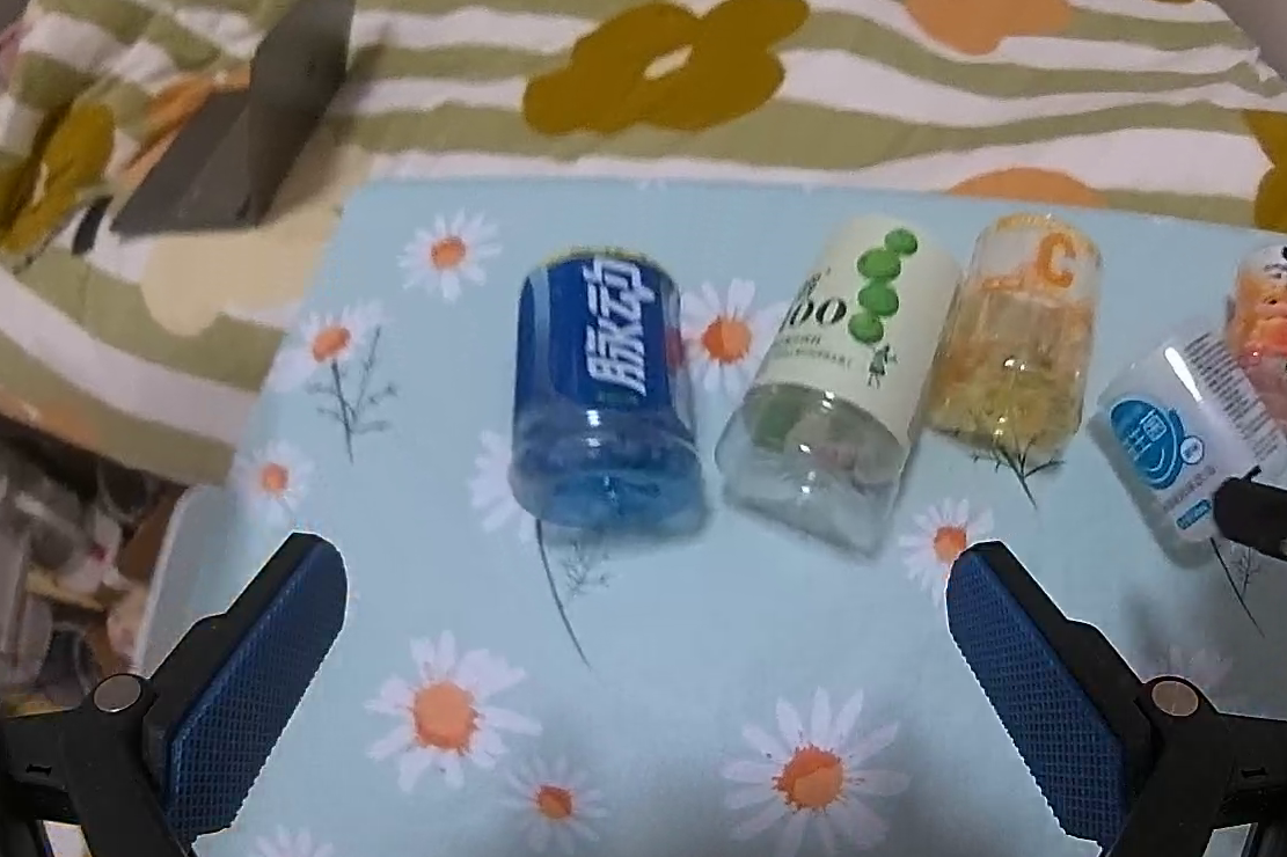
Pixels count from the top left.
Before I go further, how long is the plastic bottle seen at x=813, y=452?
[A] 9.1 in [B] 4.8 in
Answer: [B] 4.8 in
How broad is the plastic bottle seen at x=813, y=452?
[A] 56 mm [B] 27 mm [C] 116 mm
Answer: [A] 56 mm
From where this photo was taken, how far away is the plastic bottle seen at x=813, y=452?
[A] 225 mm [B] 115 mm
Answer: [A] 225 mm
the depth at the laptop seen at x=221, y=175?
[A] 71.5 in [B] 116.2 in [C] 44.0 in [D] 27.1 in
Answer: [D] 27.1 in
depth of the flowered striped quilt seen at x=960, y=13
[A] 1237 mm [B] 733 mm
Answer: [B] 733 mm
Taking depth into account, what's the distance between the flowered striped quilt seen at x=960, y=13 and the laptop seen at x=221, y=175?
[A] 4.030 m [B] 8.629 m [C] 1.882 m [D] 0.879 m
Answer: [D] 0.879 m
